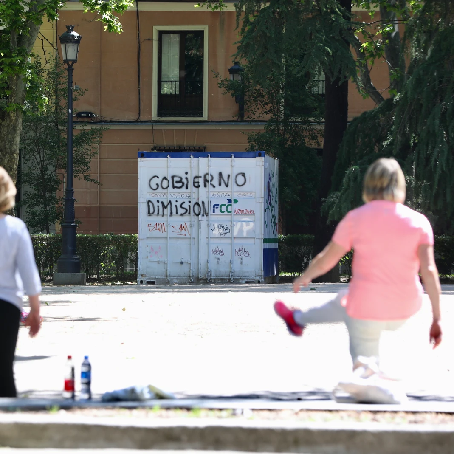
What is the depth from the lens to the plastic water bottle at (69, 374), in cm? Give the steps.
Opposite edges: (69, 355), (69, 398)
Real size across the view ≈ 29.0 cm
Size in the image = 398 − 355 = 43 px
Focal length ≈ 1810 px
Distance from the camera = focal length × real size / size in the image = 1810 × 29.0 / 43 = 1220.7 cm
